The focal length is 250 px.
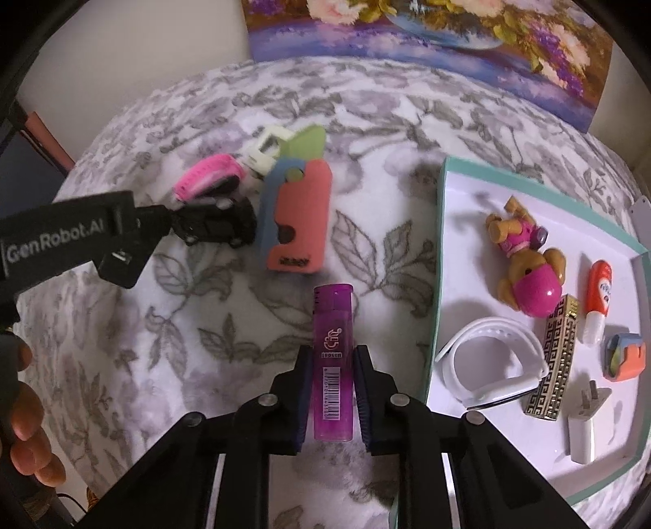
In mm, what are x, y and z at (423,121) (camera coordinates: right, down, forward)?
(90, -160, 191)

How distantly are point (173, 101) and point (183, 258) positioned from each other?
14.46 inches

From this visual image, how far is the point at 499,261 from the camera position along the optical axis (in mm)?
140

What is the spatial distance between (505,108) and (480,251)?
0.802 feet

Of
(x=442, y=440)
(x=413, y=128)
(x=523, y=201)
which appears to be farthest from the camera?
(x=413, y=128)

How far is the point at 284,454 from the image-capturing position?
0.066m

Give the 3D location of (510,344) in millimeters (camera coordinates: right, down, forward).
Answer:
(103, 33, 113)

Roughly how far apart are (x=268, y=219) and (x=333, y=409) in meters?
0.108

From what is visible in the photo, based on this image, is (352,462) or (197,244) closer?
(352,462)

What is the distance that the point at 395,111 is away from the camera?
7.70 inches

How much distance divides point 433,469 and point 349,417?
0.066 meters

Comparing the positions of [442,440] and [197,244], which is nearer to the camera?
[442,440]

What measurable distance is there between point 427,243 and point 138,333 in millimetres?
227

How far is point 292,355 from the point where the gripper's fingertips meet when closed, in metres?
0.026

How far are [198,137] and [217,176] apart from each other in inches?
2.77

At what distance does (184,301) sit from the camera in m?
0.158

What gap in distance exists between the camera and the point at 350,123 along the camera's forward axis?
0.645 feet

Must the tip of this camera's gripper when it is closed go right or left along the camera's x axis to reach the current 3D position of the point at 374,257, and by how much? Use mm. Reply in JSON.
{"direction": "right", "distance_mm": 26}

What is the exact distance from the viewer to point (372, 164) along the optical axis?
6.96 inches

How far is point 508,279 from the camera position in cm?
12.1

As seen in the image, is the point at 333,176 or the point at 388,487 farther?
the point at 333,176

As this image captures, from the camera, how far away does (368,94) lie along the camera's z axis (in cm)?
19.4

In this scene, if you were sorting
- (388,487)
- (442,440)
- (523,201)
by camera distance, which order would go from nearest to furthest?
(442,440)
(388,487)
(523,201)

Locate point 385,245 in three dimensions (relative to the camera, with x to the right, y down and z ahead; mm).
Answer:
(35, -26, 155)

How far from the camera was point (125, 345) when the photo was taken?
15.2 cm

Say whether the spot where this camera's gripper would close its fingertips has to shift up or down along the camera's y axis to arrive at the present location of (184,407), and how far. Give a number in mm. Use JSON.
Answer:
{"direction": "down", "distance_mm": 45}

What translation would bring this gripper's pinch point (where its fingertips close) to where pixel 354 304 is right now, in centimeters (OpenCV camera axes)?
(1.3, -2.6, 1.7)
